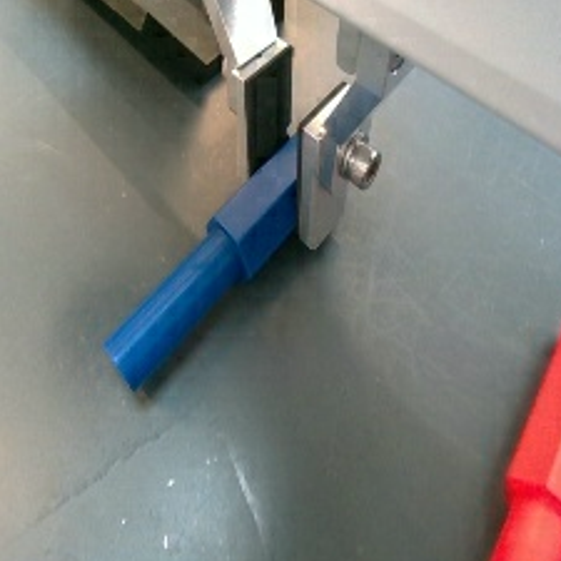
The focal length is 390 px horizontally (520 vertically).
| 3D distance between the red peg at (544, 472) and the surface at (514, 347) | 4.2cm |
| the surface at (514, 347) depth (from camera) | 13.8cm |
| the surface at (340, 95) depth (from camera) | 12.3cm |
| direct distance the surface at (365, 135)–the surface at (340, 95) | 1.4cm |
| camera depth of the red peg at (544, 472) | 10.3cm |
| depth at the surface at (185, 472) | 11.6cm |
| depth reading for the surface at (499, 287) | 14.8cm |
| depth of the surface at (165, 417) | 12.2cm |
